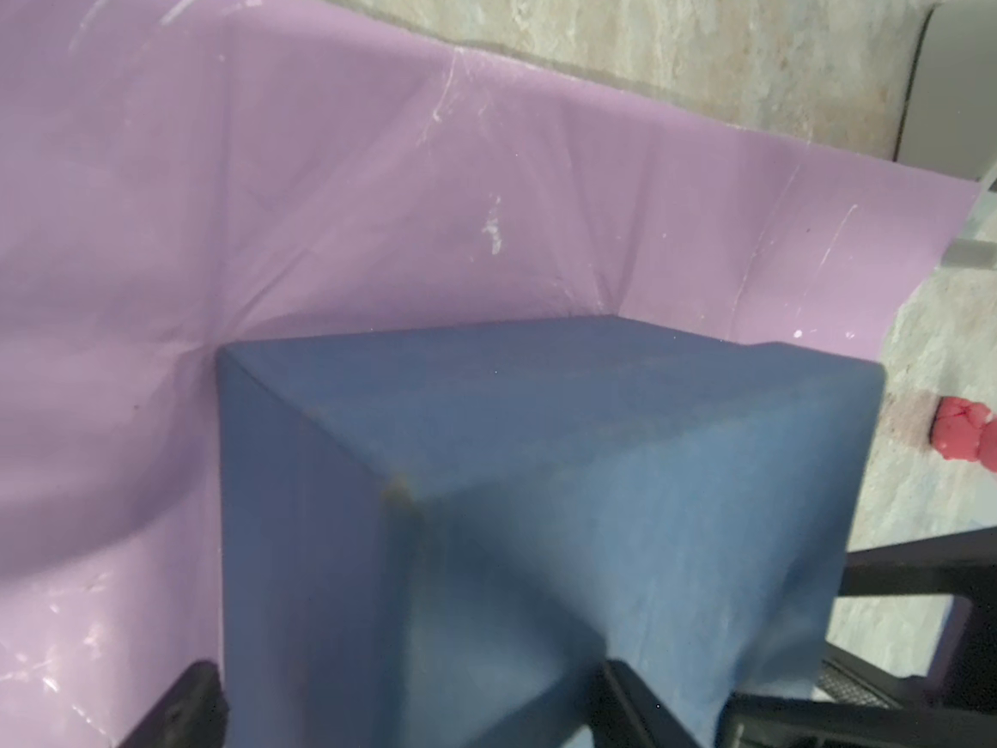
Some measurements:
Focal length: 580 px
- the small grey tape dispenser at column 993, row 81 height off gripper centerline, wrist view: 7.6 centimetres up
- required lateral move for the small grey tape dispenser at column 993, row 81: right
- forward gap from the gripper tips along the approach axis to the small grey tape dispenser at column 993, row 81: 21.5 centimetres
